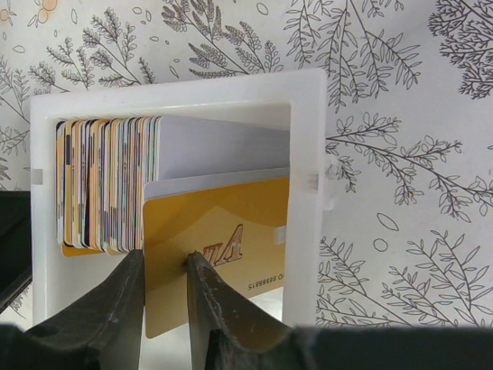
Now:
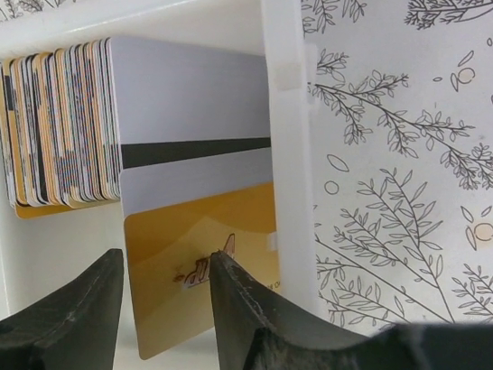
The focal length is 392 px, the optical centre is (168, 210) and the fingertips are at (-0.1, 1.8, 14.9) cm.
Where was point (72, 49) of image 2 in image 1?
[126, 120]
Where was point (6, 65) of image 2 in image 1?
[69, 125]
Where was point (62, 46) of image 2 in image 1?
[119, 117]
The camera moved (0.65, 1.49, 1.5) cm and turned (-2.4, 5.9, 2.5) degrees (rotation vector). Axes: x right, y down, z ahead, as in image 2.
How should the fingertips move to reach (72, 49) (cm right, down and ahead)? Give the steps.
Same point in image 1: (126, 120)
Lens distortion: small
Corrected for the turn = (126, 120) rotated by (2.4, -5.9, -2.5) degrees = (80, 104)
Parallax in y = 104 - 49 = 55 px
Pixels from centre = 104 - 210 = -106 px
Depth = (focal length · move down - pixels from centre · move ahead) / parallax = (392 · 1.49 - (-106) · 1.5) / 55 = (584.08 - (-159)) / 55 = 743.08 / 55 = 13.5 cm
Right of the camera = (x - centre x) · depth / focal length = (72 - 168) · 13.5 / 392 = -3.3 cm
Down from the camera = (y - centre y) · depth / focal length = (49 - 210) · 13.5 / 392 = -5.5 cm
From the fingertips = (right, down, depth) - fingertips = (-3.3, -5.5, 13.5) - (-0.1, 1.8, 14.9) = (-3.2, -7.3, -1.4) cm
Between the fingers? no
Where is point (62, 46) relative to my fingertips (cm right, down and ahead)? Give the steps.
Same point in image 1: (119, 117)
Lens distortion: small
Corrected for the turn = (119, 117) rotated by (2.4, -5.9, -2.5) degrees = (72, 101)
Parallax in y = 101 - 46 = 55 px
Pixels from centre = 101 - 210 = -109 px
Depth = (focal length · move down - pixels from centre · move ahead) / parallax = (392 · 1.49 - (-109) · 1.5) / 55 = (584.08 - (-163.5)) / 55 = 747.58 / 55 = 13.6 cm
Right of the camera = (x - centre x) · depth / focal length = (62 - 168) · 13.6 / 392 = -3.7 cm
Down from the camera = (y - centre y) · depth / focal length = (46 - 210) · 13.6 / 392 = -5.7 cm
From the fingertips = (right, down, depth) - fingertips = (-3.7, -5.7, 13.6) - (-0.1, 1.8, 14.9) = (-3.6, -7.5, -1.3) cm
Between the fingers? no
